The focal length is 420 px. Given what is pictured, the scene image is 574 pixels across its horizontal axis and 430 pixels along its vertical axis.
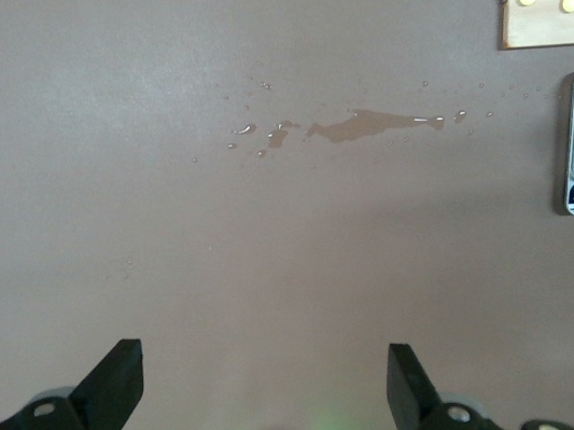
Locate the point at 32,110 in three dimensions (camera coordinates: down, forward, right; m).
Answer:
(-0.147, 0.584, -0.357)

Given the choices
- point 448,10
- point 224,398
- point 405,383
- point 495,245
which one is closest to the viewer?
point 405,383

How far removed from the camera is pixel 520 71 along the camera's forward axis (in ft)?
1.86

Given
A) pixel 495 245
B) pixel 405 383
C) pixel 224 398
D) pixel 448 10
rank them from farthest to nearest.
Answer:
pixel 224 398 → pixel 495 245 → pixel 448 10 → pixel 405 383

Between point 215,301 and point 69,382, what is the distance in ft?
0.94

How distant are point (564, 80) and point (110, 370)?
26.25 inches

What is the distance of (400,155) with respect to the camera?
596 mm

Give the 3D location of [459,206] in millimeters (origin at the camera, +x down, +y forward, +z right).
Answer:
(-13, 614, 255)

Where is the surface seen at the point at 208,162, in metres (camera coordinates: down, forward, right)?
(-0.076, 0.601, -0.113)

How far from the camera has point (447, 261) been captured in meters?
0.64

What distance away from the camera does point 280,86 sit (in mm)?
574

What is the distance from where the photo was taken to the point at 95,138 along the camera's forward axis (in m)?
0.59

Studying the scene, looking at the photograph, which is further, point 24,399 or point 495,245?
point 24,399

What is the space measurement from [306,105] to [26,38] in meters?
0.39

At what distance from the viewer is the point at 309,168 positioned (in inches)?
23.70

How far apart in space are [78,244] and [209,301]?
0.708 feet

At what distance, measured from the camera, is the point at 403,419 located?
12.9 centimetres

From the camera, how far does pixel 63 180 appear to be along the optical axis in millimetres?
608

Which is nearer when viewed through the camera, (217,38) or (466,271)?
(217,38)

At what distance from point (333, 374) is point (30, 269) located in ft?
1.65

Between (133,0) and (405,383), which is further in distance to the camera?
(133,0)

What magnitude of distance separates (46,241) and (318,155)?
42.7 centimetres

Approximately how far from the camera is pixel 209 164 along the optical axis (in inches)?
23.67
